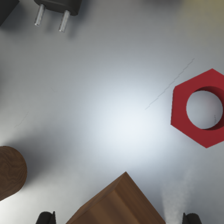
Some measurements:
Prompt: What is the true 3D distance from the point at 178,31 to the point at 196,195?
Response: approx. 4.2 in

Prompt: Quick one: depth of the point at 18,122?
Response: approx. 6.7 in

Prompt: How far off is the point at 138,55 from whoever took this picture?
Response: approx. 6.0 in

